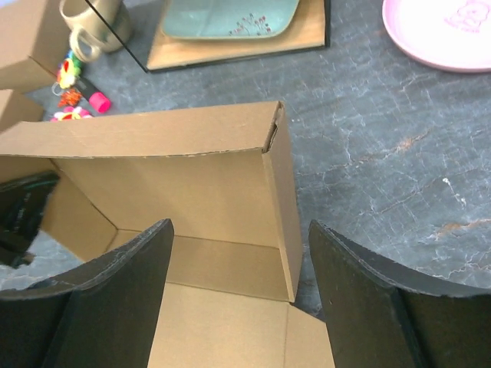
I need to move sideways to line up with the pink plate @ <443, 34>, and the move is 24.6 centimetres to the right.
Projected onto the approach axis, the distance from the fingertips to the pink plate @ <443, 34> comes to 28.9 centimetres.
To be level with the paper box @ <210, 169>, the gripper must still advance 10.3 centimetres.
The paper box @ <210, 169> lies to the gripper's left.
